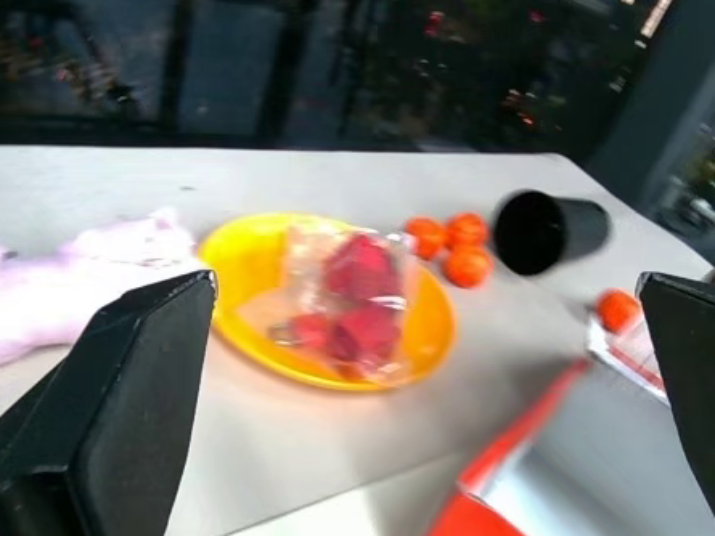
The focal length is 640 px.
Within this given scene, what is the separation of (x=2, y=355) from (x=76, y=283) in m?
0.052

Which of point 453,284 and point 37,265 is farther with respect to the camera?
point 453,284

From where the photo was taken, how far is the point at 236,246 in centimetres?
47.1

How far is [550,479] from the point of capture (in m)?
0.379

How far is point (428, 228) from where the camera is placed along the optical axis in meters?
0.567

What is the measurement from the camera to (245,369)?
40.1 cm

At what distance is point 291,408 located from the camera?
1.270 ft

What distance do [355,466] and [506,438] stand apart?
99 mm

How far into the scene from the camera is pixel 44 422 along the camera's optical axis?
65 millimetres

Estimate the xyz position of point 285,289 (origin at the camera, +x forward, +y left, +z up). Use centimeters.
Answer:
(45.2, 5.1, -1.5)

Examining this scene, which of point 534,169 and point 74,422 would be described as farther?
point 534,169

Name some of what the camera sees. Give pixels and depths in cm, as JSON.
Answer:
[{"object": "yellow plate", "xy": [236, 323], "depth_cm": 41.7}, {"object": "tipped black cup", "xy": [547, 230], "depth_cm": 61.7}]

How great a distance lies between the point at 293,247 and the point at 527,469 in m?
0.228

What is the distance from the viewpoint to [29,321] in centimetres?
33.6

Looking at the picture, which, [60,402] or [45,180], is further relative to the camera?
[45,180]

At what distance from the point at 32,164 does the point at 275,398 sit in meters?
0.295

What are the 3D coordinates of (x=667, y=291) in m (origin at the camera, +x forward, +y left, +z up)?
(0.097, -0.048, -0.004)

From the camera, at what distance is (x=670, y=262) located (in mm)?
739
